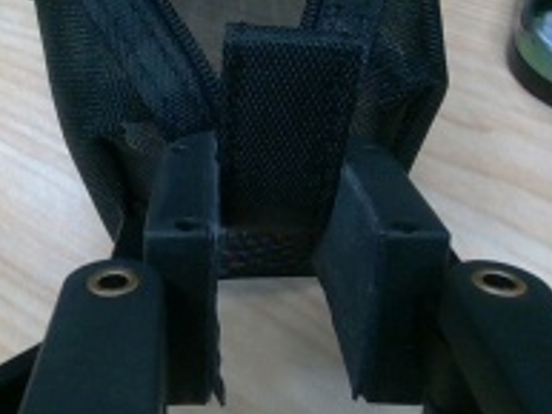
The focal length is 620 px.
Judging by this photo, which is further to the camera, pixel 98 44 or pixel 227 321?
pixel 227 321

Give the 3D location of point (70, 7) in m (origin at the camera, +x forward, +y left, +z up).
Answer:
(0.099, 0.035, 0.034)

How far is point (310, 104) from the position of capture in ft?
0.285

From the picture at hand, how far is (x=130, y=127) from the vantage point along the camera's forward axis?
99 millimetres

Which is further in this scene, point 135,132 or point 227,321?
point 227,321

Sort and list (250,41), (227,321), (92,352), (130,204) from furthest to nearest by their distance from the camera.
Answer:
(227,321), (130,204), (250,41), (92,352)

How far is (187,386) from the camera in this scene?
0.080 m

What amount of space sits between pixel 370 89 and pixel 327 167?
0.022 meters

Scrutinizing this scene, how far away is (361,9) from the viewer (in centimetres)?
10.0

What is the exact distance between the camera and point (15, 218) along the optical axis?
15.8cm

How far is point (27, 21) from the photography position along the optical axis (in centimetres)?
20.2

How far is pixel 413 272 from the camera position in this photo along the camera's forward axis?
79 mm

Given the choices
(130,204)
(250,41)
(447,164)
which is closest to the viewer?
(250,41)

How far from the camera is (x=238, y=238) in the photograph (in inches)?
4.12

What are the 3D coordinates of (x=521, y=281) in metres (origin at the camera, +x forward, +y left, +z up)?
(0.076, -0.028, -0.008)

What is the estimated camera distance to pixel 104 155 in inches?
4.08

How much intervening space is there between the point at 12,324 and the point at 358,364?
92mm

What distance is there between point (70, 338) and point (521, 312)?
0.047 metres

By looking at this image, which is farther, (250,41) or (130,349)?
(250,41)

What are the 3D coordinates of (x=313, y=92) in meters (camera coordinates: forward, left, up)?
(0.086, -0.005, 0.016)

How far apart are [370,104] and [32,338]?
92 mm

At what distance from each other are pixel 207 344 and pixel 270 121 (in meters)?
0.032

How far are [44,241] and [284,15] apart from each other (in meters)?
0.109
